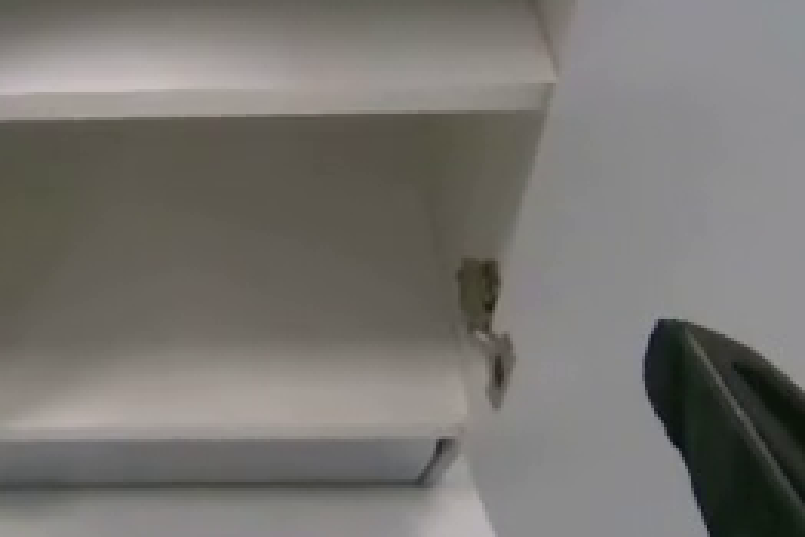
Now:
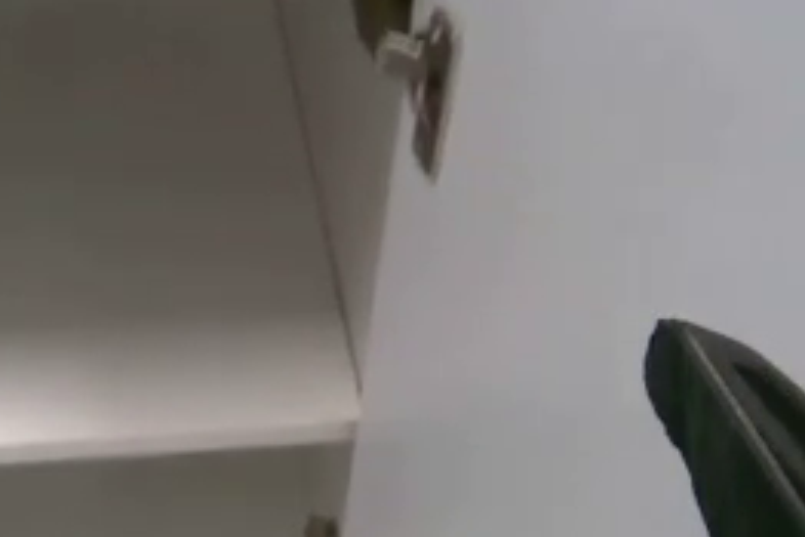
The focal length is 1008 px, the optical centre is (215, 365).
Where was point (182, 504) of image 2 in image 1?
[320, 276]
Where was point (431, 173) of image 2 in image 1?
out of view
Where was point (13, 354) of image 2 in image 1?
[193, 25]
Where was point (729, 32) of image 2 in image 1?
out of view
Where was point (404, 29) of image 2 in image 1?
out of view
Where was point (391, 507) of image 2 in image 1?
[590, 154]
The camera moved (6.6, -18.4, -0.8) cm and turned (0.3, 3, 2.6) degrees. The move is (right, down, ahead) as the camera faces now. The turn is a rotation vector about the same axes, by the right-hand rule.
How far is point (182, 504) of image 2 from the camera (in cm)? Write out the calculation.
Same point in image 1: (320, 276)
Lens distortion: small
Without the rotation = (320, 276) rotated by (-0.3, -3, -2.6) degrees = (263, 278)
Shift in y = 278 - 504 = -226 px
Pixels from centre = 278 - 365 = -87 px
Depth = (focal length × move down - pixels from centre × move ahead) / shift = (1008 × (-18.4) - (-87) × (-0.8)) / (-226) = (-18547.2 - 69.6) / (-226) = -18616.8 / (-226) = 82.4 cm
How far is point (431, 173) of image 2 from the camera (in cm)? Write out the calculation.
Same point in image 1: out of view, so can't triangulate
Depth by eye ≈ 37.8 cm
